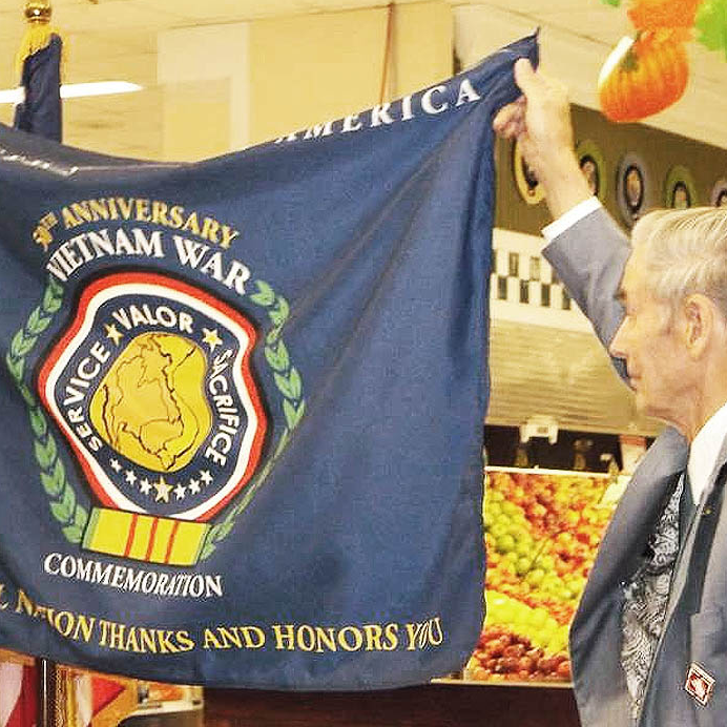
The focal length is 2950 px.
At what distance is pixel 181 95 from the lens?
14.2 meters

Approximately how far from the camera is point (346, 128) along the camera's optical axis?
16.4 feet

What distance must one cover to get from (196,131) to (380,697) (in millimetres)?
7474

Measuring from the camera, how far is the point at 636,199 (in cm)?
1610

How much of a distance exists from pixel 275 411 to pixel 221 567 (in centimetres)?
28

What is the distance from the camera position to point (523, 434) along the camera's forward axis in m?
11.0

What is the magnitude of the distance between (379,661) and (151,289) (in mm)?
851

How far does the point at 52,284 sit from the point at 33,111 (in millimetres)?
830

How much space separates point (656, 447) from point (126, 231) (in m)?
1.15

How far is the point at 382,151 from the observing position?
498cm

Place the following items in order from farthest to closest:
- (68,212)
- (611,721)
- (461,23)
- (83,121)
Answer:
(83,121)
(461,23)
(68,212)
(611,721)

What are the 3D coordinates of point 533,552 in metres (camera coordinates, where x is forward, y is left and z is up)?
(9.42, -0.54, -0.60)

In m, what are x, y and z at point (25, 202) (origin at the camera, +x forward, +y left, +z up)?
(5.36, 0.61, 0.29)

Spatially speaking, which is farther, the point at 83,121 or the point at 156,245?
the point at 83,121

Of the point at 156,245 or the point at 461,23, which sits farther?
the point at 461,23

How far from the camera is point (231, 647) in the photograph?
4.96m

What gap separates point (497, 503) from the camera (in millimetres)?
9456

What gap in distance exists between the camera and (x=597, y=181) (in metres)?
15.6

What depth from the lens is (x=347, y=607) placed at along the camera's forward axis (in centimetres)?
481

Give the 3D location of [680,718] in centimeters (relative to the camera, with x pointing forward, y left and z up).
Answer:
(408, -44, -49)

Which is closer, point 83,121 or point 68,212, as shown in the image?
point 68,212

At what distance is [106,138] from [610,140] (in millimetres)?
3972

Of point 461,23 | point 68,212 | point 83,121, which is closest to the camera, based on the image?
point 68,212
